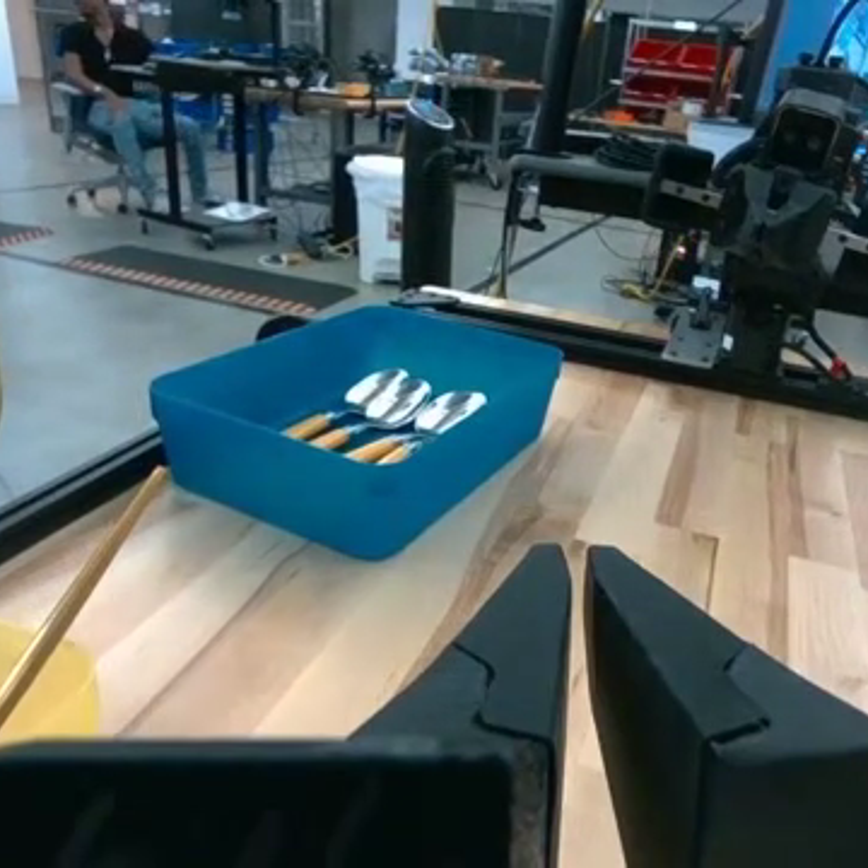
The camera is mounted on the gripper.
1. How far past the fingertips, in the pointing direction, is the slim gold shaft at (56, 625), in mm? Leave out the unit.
132
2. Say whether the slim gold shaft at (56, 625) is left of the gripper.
yes
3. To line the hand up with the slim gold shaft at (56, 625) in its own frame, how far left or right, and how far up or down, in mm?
165 left and 95 down
